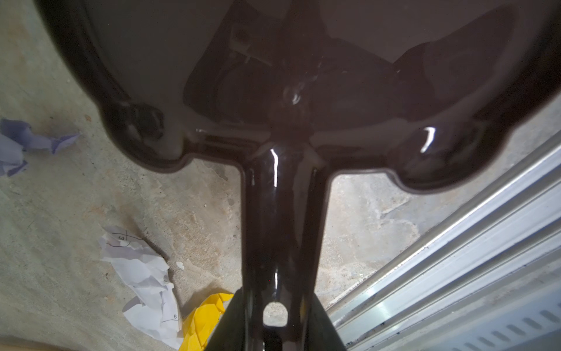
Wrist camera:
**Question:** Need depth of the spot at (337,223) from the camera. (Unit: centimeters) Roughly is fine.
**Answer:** About 13 cm.

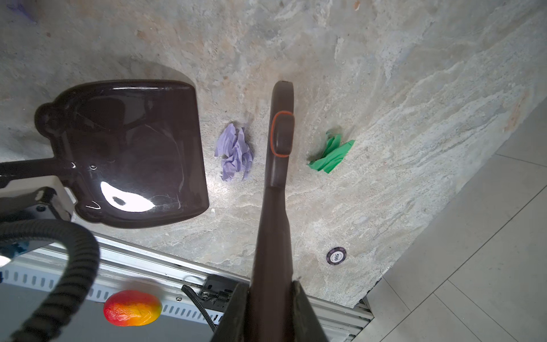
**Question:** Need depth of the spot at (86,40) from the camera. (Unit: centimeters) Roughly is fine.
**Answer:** About 20 cm.

